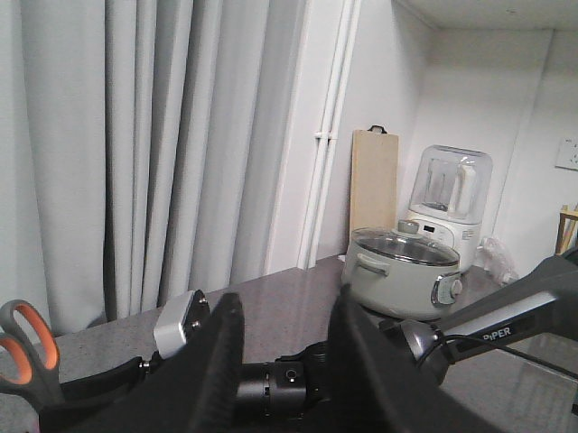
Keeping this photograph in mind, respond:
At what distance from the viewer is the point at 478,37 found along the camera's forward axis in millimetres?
1417

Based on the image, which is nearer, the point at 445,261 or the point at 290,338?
the point at 290,338

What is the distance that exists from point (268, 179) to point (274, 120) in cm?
13.4

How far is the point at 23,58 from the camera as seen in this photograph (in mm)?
568

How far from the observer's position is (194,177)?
2.729 ft

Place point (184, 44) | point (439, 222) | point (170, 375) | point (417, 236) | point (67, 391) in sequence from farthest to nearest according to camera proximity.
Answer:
point (439, 222), point (417, 236), point (184, 44), point (67, 391), point (170, 375)

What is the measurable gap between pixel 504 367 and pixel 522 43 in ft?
3.239

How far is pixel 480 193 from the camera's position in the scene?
1.289 meters

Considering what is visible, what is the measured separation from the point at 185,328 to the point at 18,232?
0.376 m

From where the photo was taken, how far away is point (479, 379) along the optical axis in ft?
2.483

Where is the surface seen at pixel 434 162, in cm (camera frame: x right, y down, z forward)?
(43.8, -10.8, 134.9)

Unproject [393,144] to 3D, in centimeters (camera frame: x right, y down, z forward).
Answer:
(32.7, -17.0, 140.7)

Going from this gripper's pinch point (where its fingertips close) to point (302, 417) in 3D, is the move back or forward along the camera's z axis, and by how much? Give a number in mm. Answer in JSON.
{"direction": "forward", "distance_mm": 239}

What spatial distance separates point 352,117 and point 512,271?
0.691 metres

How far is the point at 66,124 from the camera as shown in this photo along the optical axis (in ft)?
2.099

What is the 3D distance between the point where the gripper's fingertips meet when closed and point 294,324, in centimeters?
75.0

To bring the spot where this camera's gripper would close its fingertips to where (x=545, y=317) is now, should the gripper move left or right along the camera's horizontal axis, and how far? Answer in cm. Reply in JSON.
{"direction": "right", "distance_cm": 20.3}

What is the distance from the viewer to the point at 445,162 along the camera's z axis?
1.322m

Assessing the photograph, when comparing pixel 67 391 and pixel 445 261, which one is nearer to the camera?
pixel 67 391

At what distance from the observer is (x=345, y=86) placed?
1108 mm

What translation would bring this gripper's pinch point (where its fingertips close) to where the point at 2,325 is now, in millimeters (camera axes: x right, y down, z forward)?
(-201, 56, 198)

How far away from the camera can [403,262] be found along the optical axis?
89.6 cm

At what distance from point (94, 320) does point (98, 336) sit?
0.084 metres

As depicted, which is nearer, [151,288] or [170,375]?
[170,375]

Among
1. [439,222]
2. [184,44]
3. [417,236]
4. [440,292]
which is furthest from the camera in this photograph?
[439,222]

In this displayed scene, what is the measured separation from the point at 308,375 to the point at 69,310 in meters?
0.507

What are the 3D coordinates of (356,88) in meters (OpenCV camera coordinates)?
(0.177, -0.291, 1.182)
